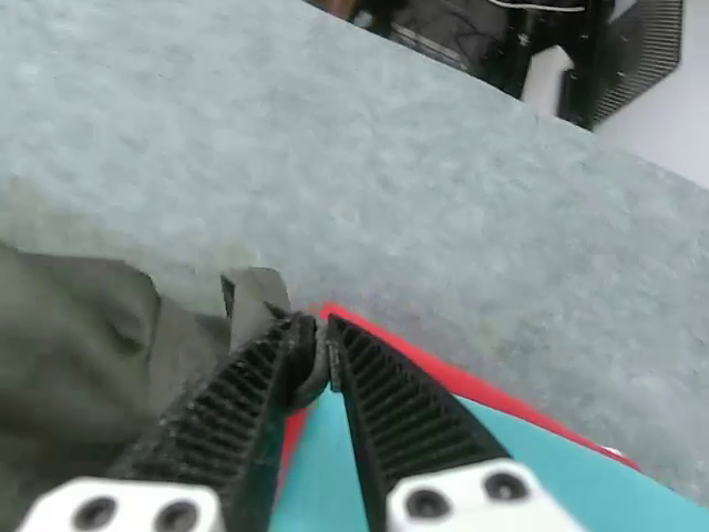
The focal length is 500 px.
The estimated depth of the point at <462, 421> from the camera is 94 millimetres.
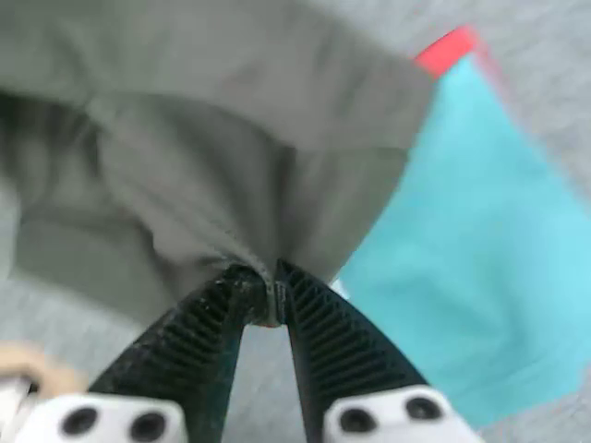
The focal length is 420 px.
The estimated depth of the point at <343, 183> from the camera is 218 millimetres.
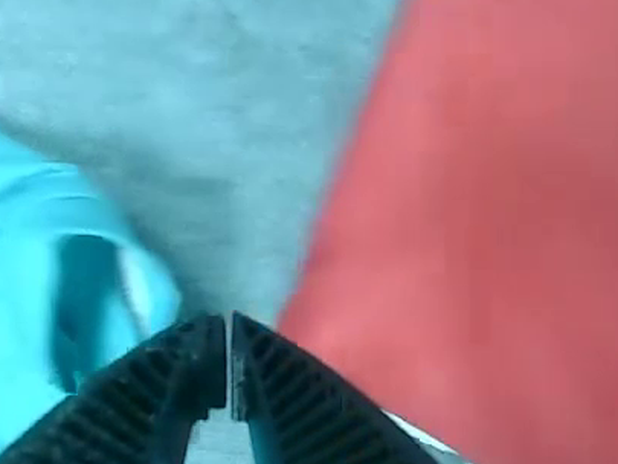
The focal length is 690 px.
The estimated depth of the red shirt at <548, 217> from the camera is 189 millimetres.
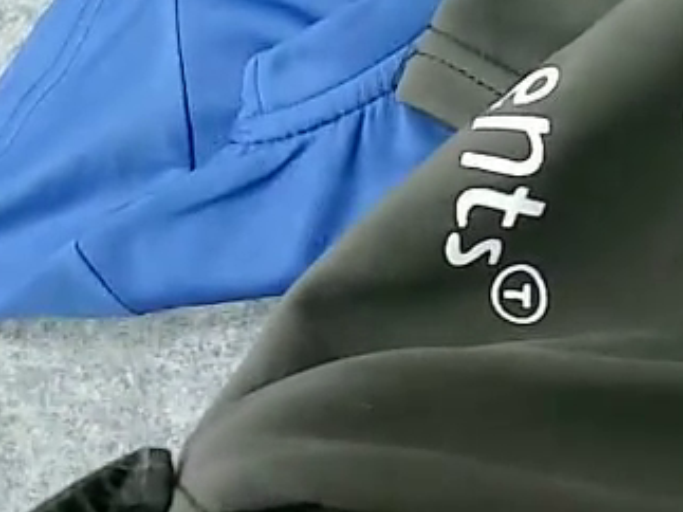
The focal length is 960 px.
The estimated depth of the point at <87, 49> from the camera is 272 millimetres.
